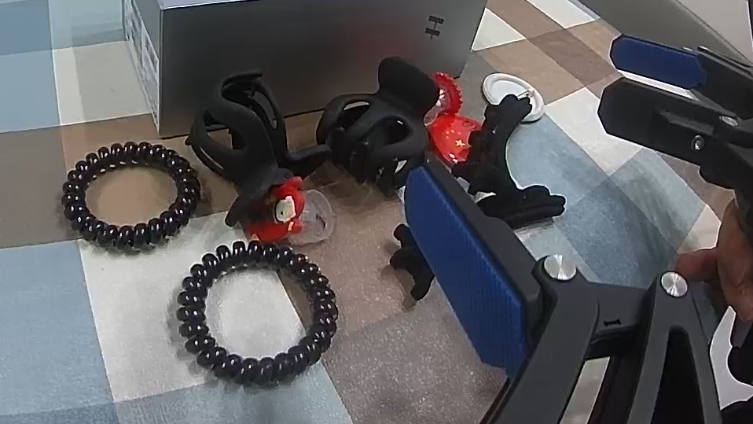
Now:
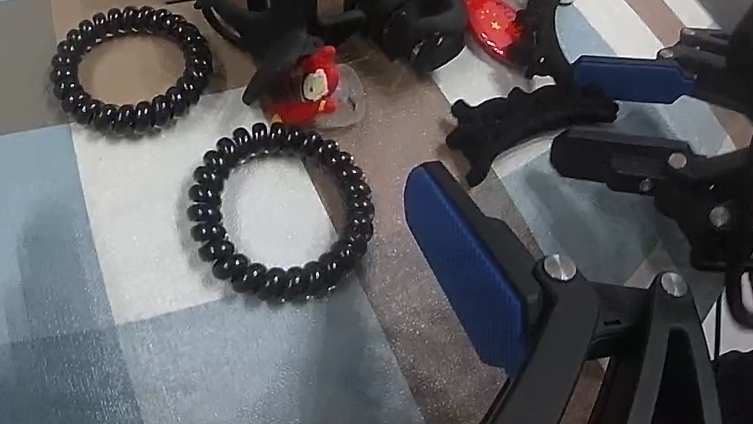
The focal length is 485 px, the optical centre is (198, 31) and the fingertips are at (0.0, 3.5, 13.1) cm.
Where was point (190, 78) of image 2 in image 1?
[180, 204]
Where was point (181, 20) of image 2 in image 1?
[174, 154]
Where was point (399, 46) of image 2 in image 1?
[365, 171]
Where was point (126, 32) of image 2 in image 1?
[126, 164]
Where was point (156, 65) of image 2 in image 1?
[151, 192]
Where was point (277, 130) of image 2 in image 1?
[253, 247]
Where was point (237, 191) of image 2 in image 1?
[219, 297]
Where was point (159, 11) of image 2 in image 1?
[155, 146]
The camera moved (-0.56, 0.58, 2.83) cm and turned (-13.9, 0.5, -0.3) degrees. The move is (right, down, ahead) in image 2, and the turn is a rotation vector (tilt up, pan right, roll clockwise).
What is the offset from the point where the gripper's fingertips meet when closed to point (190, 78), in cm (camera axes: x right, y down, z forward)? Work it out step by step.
Same point in image 1: (180, 204)
Lens distortion: small
With the camera's turn undone = (180, 204) rotated by (13.9, -0.5, 0.3) degrees = (176, 80)
Disparity in x = 176 - 190 = -14 px
Pixels from centre = 176 - 198 = -22 px
Depth = (focal length × move right - pixels from centre × move ahead) / disparity = (485 × (-0.56) - (-22) × 2.83) / (-14) = (-271.6 - (-62.26)) / (-14) = -209.34 / (-14) = 15.0 cm
Right of the camera = (x - centre x) × depth / focal length = (190 - 198) × 15.0 / 485 = -0.2 cm
Down from the camera = (y - centre y) × depth / focal length = (78 - 31) × 15.0 / 485 = 1.5 cm
From the fingertips = (right, down, depth) - fingertips = (-0.2, 1.5, 15.0) - (0.0, 3.5, 13.1) = (-0.2, -2.0, 1.9) cm
If I closed now, would that point be between the fingertips? no
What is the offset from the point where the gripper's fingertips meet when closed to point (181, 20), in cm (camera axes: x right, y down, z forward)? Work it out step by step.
Same point in image 1: (174, 154)
Lens distortion: too large to triangulate
Estimated depth ≈ 16.7 cm
Right of the camera = (x - centre x) × depth / focal length = (181 - 198) × 16.7 / 485 = -0.6 cm
Down from the camera = (y - centre y) × depth / focal length = (20 - 31) × 16.7 / 485 = -0.4 cm
From the fingertips = (right, down, depth) - fingertips = (-0.6, -0.4, 16.7) - (0.0, 3.5, 13.1) = (-0.6, -3.9, 3.6) cm
If I closed now, would that point be between the fingertips? no
